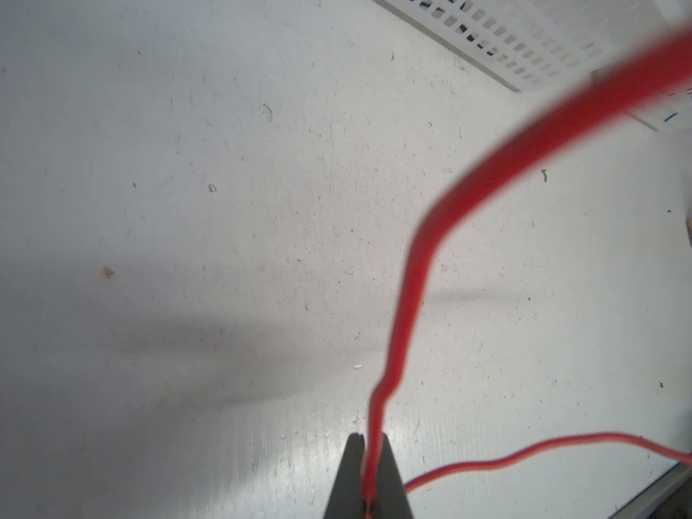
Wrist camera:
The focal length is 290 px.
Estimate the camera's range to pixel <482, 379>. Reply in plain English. Pixel <482, 379> appears at a camera distance of 19.7 centimetres.
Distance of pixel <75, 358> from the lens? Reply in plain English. The distance from the camera to pixel <75, 358> is 10.5 centimetres.
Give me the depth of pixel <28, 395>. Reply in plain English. From the viewpoint of this photo, pixel <28, 395> is 9.8 centimetres away.
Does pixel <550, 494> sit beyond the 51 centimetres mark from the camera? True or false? False
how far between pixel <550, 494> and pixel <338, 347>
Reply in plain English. The distance from pixel <550, 494> to pixel <338, 347> is 21.6 centimetres.
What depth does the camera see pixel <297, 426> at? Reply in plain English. From where the picture was taken, pixel <297, 426> is about 13.6 centimetres away.
